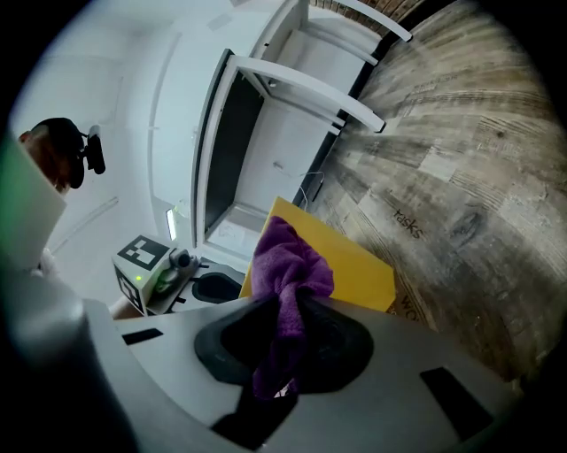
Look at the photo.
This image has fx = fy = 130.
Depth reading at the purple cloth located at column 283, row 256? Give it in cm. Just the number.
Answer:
12.5
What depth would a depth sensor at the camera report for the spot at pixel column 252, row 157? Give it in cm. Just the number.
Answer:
121.7
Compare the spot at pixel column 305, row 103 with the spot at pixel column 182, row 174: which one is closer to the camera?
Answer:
spot at pixel column 305, row 103
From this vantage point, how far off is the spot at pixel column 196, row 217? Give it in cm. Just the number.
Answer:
76.5
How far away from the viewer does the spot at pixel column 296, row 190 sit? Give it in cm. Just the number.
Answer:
140.4
